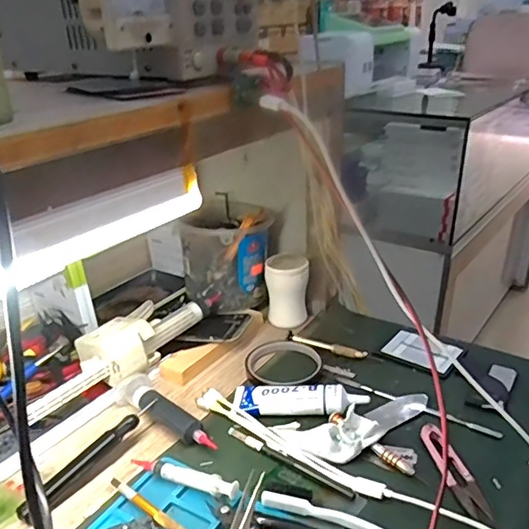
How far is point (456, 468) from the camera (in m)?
0.455
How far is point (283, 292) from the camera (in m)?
0.654
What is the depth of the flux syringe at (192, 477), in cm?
45.5
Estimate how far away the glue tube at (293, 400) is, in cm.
53.6
